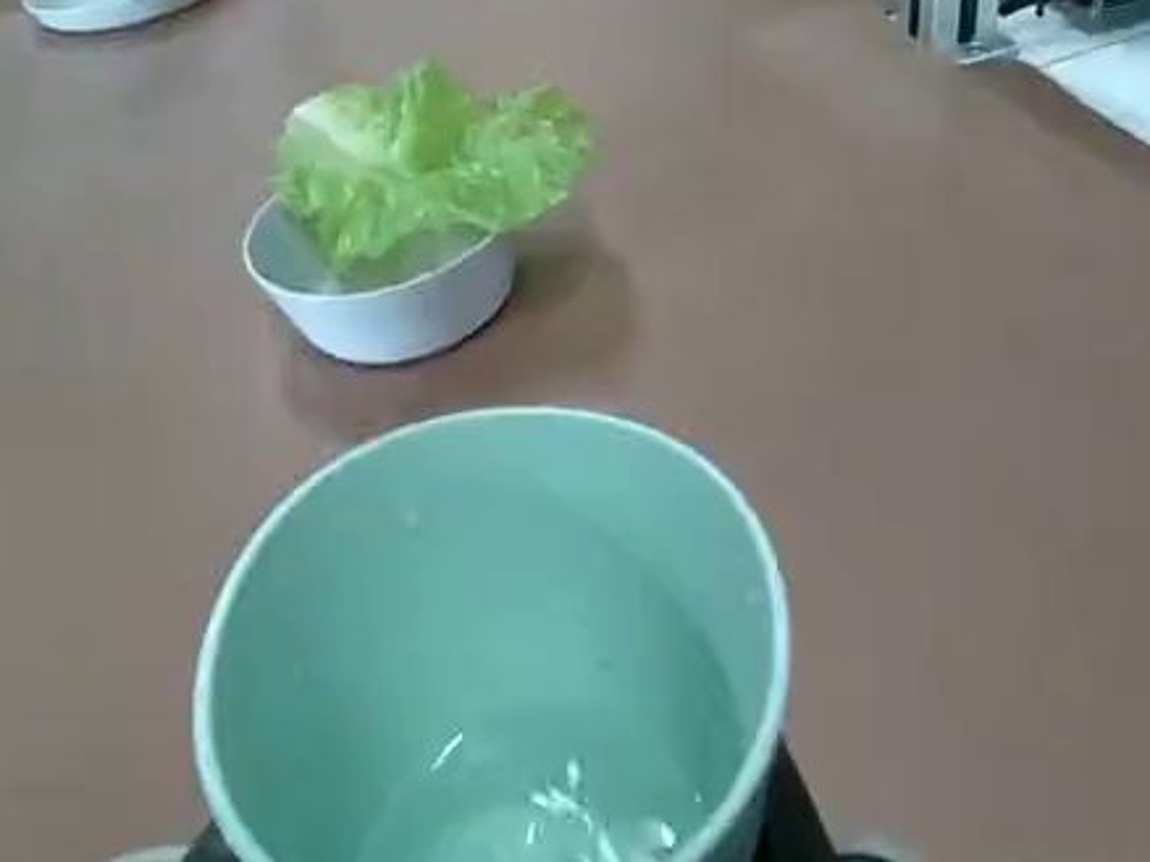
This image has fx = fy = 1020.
the green cup seen at column 492, row 703 z-depth: 17 cm.
the frilly lettuce seen at column 410, row 158 measured length: 14 cm.
